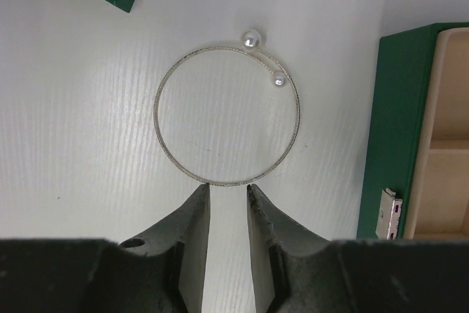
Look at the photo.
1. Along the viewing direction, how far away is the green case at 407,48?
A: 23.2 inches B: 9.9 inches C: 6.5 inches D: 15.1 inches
C
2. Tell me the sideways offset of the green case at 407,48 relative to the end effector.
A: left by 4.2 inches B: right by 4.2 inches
B
